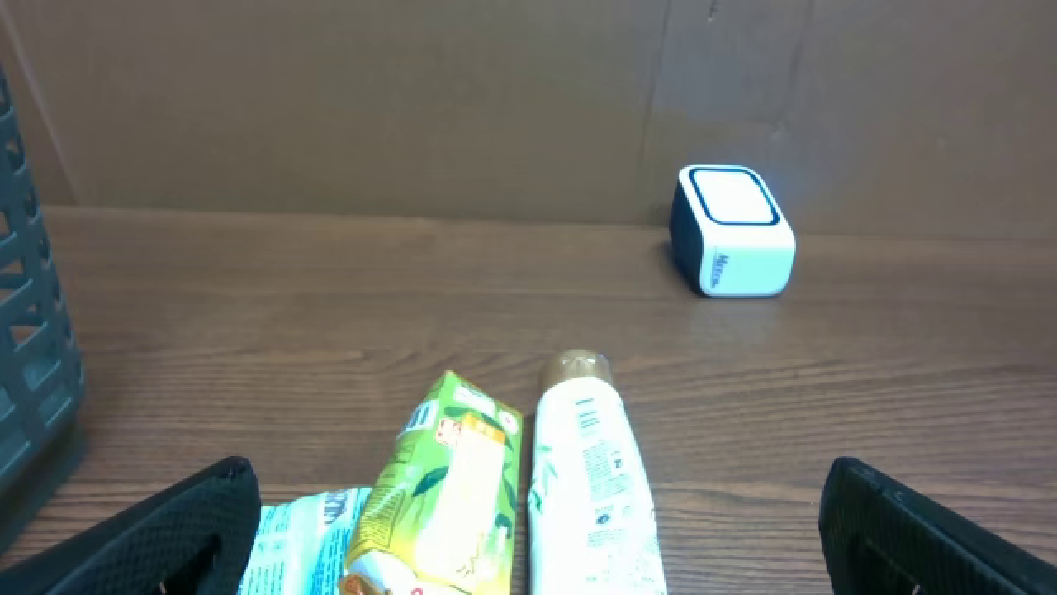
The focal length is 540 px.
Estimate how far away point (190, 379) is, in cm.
36.0
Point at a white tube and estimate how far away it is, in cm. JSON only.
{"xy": [597, 551], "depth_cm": 22.7}
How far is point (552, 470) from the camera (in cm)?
27.1
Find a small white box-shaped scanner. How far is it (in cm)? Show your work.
Pixel: (732, 232)
Edges: (671, 231), (791, 231)
Size in the image = 791 - 671 = 120 px
Physical size ≈ 11.0 cm
Distance from the camera = focal length * physical size / size in the image = 540 * 11.0 / 120 = 49.5 cm
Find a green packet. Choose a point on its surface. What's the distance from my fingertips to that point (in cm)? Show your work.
Where the fingertips would meet: at (524, 488), depth ≈ 9.5 cm
Green packet: at (431, 547), depth ≈ 22.1 cm
Forward = object depth - fingertip depth = 22.1 - 9.5 = 12.6 cm
Right of the fingertips ≈ -4.0 cm
Down from the fingertips ≈ 6.9 cm
Total distance = sqrt(forward^2 + right^2 + down^2) = sqrt(12.6^2 + (-4.0)^2 + 6.9^2) = 14.9 cm
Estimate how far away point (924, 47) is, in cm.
55.0
